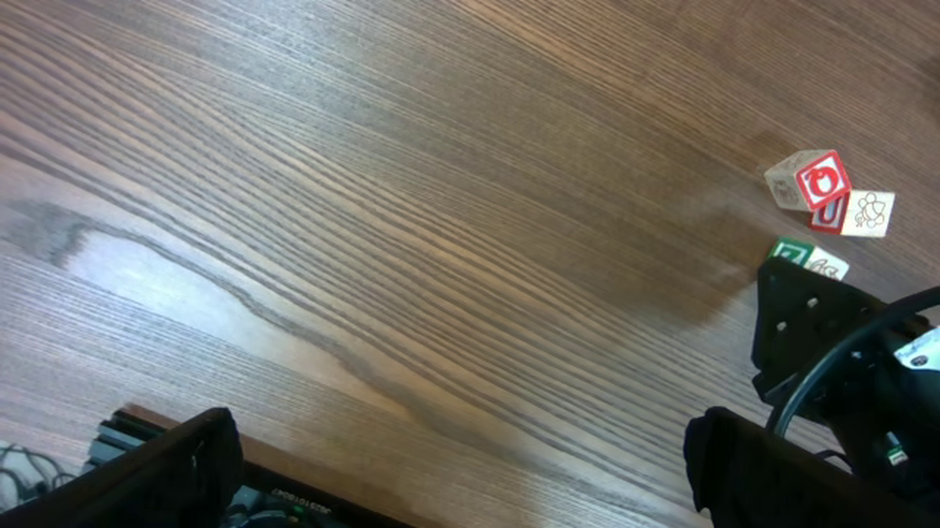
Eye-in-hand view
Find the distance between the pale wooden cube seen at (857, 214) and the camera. approx. 306 millimeters
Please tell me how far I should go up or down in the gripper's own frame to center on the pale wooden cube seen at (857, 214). 34 millimeters down
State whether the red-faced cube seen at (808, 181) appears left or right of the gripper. right
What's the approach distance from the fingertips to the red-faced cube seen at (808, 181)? approx. 224 millimeters
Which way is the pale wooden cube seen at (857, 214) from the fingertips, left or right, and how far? 251 millimeters right
